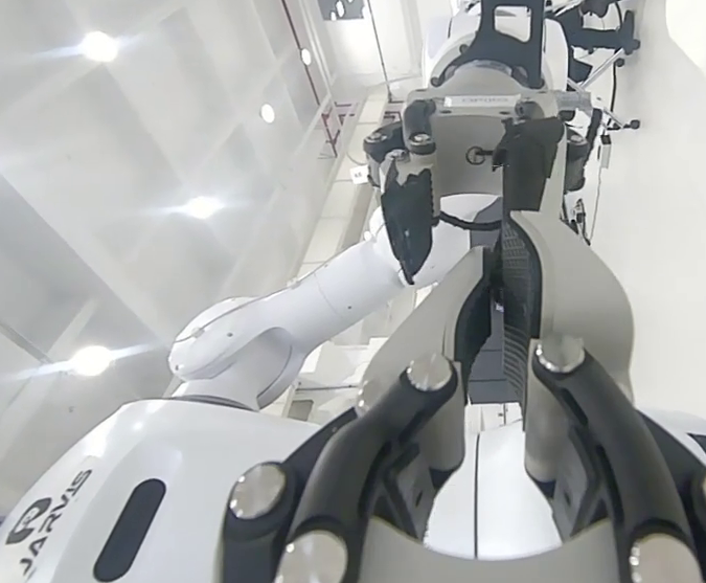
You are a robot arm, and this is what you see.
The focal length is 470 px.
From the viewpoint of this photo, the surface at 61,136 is 16.2 feet away.
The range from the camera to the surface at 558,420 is 0.3 feet.
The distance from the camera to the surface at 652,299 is 8.1 feet.
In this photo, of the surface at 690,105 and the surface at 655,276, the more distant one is the surface at 655,276.
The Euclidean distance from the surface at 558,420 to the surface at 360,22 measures 26.5 feet.
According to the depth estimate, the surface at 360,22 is 23.0 feet from the camera.
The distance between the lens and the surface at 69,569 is 1.4 feet.
